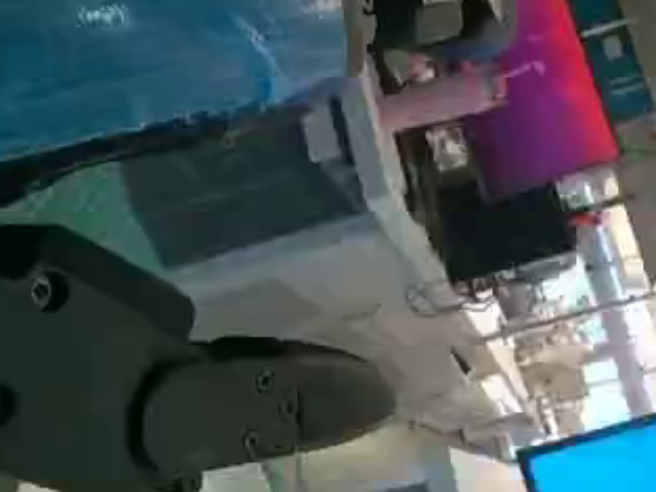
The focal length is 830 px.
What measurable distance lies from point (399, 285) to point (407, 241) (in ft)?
1.290

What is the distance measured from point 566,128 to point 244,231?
2.697ft

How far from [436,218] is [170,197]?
0.705 metres

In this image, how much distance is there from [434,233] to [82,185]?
5.589 feet

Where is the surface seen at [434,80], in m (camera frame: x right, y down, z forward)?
(0.229, -0.350, 1.755)

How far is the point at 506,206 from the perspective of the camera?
2273 mm

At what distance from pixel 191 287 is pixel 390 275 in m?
0.511

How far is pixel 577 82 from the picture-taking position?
6.556ft

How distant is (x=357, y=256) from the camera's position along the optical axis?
1.967 meters

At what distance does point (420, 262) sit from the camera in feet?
6.612

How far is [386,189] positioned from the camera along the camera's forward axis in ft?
5.199

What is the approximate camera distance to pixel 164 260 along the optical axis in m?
2.058

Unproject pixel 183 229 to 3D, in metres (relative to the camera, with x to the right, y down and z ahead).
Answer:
(-0.359, -0.040, 2.087)

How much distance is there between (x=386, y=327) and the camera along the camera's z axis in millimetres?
2645

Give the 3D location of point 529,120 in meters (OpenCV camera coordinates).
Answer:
(0.493, -0.306, 2.000)

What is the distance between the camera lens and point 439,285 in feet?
7.396

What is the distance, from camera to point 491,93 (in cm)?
171.9
